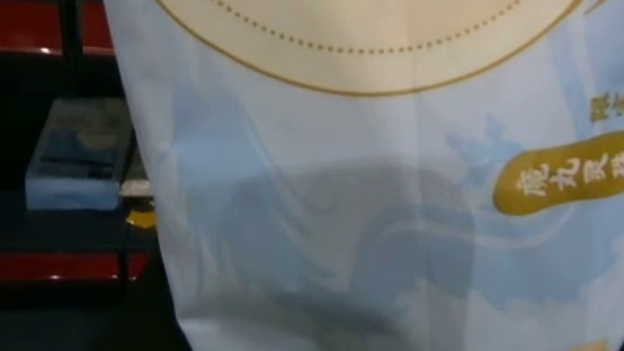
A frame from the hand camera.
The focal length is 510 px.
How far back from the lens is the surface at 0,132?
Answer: Approximately 0.789 m.
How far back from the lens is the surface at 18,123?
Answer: Approximately 0.802 m.
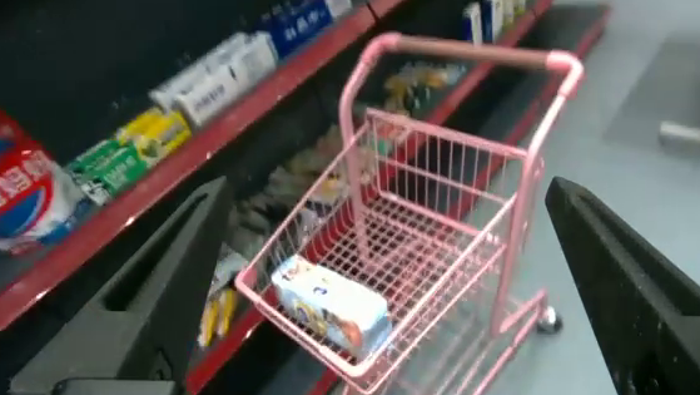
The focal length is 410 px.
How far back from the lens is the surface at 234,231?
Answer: Approximately 1.044 m.
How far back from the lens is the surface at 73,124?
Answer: Approximately 0.860 m.
